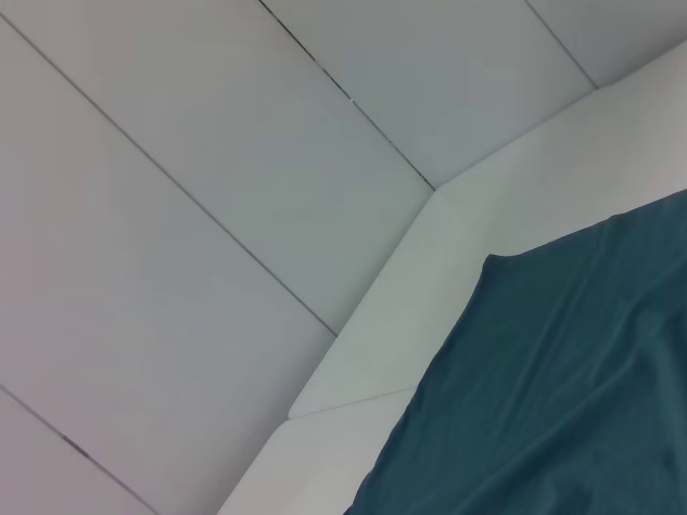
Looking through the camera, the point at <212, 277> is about 107 cm away.
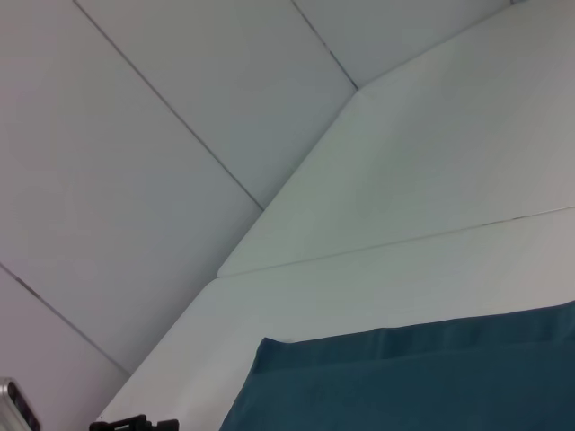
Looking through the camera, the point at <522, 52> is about 76 cm away.
